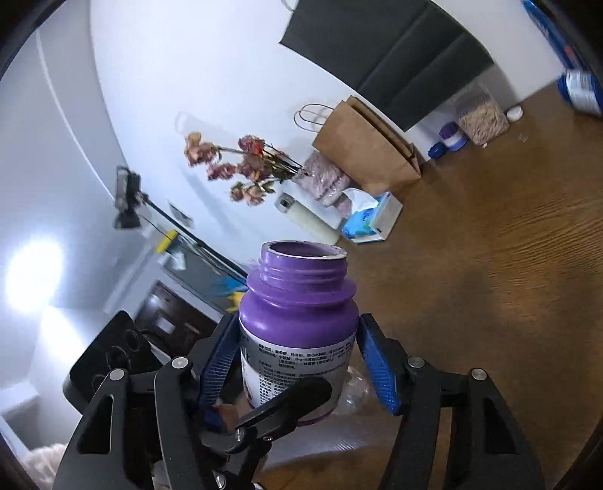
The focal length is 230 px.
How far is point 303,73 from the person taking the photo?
1.538 ft

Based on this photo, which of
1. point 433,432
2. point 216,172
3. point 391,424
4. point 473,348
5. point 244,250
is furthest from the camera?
point 244,250

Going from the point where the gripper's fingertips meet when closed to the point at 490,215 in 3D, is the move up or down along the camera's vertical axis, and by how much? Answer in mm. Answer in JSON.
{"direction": "up", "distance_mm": 92}

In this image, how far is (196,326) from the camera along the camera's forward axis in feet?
13.58

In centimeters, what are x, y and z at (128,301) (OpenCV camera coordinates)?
(-339.8, 90.0, 366.6)

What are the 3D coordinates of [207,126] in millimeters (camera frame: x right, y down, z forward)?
(-394, -562, 835)

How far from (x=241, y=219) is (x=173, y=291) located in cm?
342.8

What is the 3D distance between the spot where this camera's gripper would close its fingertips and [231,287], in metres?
2.73

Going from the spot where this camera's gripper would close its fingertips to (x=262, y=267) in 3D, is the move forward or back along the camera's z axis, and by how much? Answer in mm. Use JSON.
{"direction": "back", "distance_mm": 25}

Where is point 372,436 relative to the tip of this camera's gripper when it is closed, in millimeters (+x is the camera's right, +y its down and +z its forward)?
(83, 166, 63)

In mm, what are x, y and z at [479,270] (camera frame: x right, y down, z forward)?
(214, 17, 212)

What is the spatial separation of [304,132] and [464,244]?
1.915 ft

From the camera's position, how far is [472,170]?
1.022 feet

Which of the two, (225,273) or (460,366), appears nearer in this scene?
(460,366)

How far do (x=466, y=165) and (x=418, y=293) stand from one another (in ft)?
0.91

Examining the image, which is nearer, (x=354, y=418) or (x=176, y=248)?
(x=354, y=418)

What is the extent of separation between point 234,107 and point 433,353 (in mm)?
876

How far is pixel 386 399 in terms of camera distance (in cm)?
7.0

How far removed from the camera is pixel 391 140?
487 millimetres

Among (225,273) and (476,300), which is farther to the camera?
(225,273)

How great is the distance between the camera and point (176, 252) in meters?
2.76

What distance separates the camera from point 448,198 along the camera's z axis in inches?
13.59

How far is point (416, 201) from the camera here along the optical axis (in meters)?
0.45

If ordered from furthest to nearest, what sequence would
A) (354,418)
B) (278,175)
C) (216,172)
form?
(278,175) > (216,172) > (354,418)

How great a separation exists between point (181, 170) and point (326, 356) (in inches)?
61.90

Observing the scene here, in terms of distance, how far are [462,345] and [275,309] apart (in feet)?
0.68

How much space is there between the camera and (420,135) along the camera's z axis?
0.47 meters
